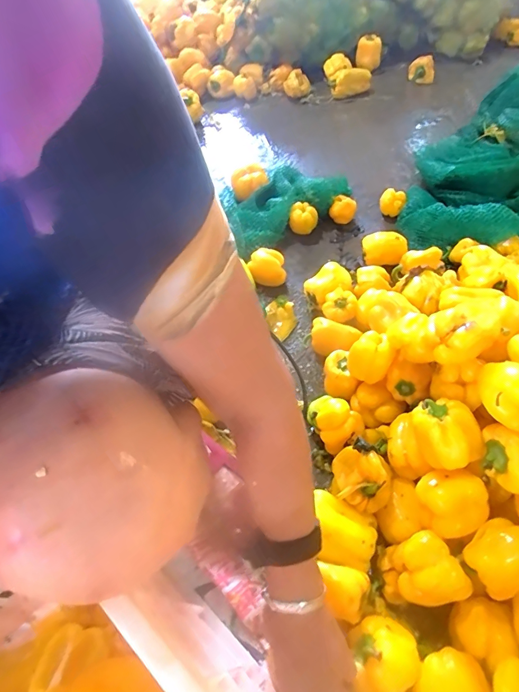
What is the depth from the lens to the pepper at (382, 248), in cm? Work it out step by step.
Edge pixels: (362, 248), (408, 248)
Physical span across the line of sight ≈ 9.9 cm
Span in pixels = 408 − 362 = 46 px
Focal length ≈ 400 px
Distance = focal length × physical span / span in pixels = 400 × 9.9 / 46 = 86.1 cm
